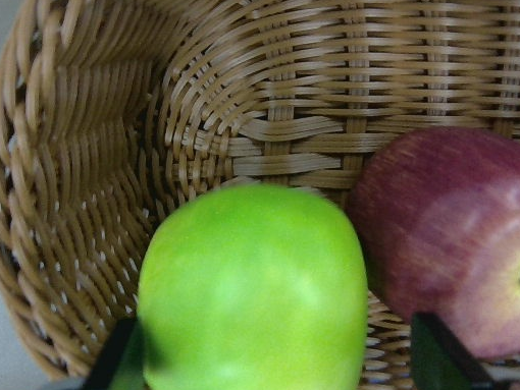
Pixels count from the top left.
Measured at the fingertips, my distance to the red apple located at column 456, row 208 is 7.1 cm.
